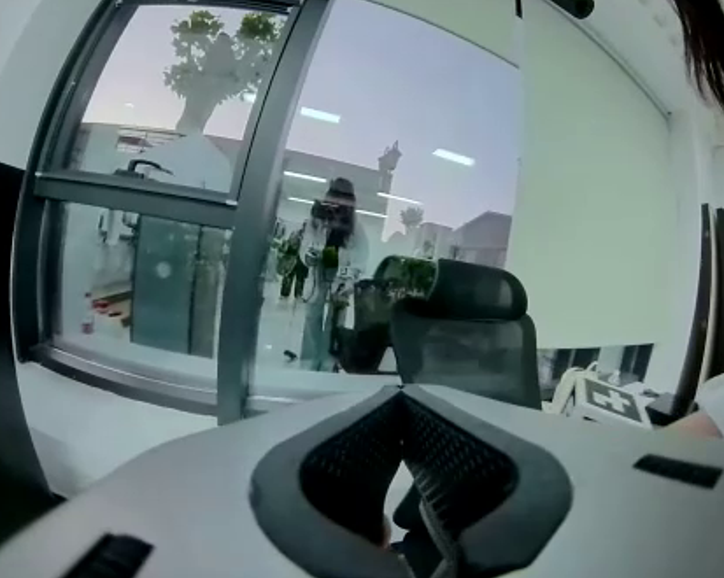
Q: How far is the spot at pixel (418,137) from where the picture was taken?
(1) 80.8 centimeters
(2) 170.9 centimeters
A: (1) 80.8 centimeters
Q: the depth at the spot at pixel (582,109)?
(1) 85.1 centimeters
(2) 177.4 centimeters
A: (1) 85.1 centimeters
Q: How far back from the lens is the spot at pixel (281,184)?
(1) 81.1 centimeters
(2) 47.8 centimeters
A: (1) 81.1 centimeters
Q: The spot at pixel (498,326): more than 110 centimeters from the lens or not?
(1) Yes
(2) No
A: (2) No
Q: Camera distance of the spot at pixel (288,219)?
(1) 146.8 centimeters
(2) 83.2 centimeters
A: (2) 83.2 centimeters
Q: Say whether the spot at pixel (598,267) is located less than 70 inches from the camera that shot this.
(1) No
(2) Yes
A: (2) Yes
